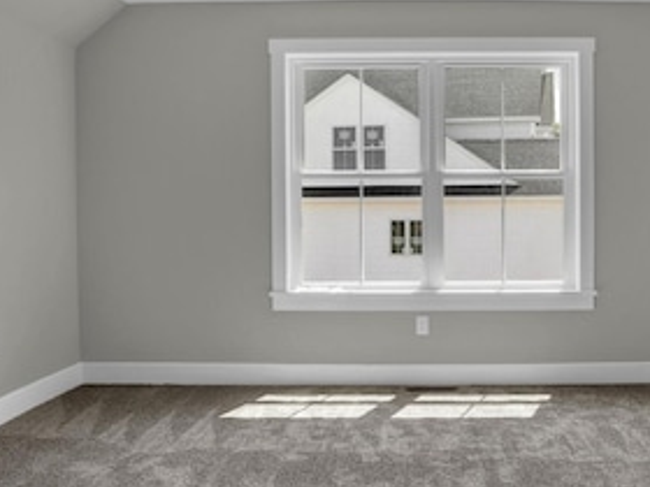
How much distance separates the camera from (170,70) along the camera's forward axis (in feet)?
16.9

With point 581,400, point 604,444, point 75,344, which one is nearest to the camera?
point 604,444

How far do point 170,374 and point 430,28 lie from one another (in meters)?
2.83

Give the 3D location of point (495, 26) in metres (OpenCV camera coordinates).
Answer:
(1.12, -1.41, 4.84)

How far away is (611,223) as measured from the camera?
478cm

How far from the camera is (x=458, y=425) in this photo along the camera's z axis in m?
4.02

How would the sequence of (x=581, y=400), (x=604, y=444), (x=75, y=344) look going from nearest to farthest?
(x=604, y=444)
(x=581, y=400)
(x=75, y=344)

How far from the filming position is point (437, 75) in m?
4.98

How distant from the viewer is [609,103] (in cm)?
477

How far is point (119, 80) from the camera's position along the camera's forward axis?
519 centimetres

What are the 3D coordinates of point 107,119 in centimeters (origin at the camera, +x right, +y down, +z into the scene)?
(-138, -81, 520)

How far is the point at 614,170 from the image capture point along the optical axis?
4.76m

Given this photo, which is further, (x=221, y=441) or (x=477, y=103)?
(x=477, y=103)

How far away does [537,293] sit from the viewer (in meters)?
4.83

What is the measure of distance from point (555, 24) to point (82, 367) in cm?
384

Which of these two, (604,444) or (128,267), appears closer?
(604,444)

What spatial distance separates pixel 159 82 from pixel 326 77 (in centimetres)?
108

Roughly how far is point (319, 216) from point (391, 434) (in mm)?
1780

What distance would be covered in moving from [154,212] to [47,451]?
1771 mm

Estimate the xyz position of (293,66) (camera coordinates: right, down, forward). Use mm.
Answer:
(-187, -1178, 5125)

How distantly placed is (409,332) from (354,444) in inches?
52.8

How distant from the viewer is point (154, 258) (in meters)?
5.18
